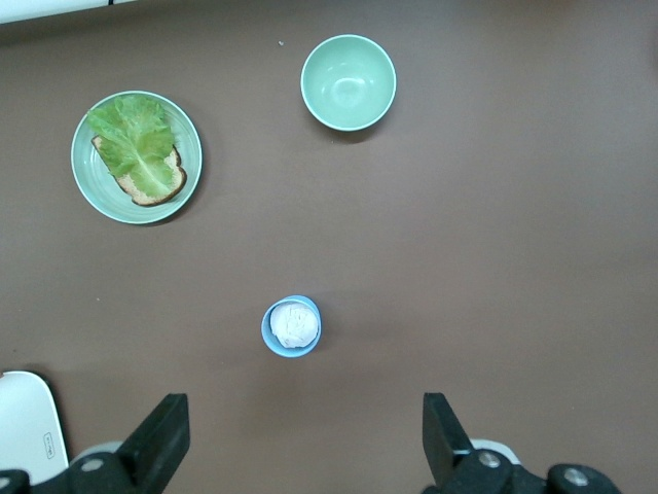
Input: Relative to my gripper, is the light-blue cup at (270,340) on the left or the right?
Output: Left.
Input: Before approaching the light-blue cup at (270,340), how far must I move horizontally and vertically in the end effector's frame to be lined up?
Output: Left: 7.4 cm; down: 9.1 cm.
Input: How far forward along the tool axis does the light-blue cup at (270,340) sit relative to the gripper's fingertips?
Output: 36.9 cm.
